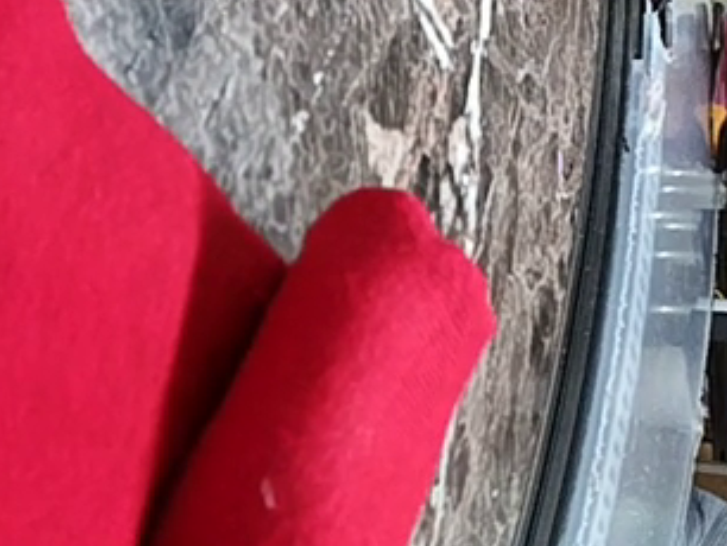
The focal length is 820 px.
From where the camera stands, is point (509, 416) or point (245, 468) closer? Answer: point (245, 468)
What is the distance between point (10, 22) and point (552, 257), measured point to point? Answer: 20cm
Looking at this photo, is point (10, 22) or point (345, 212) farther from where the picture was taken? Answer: point (345, 212)
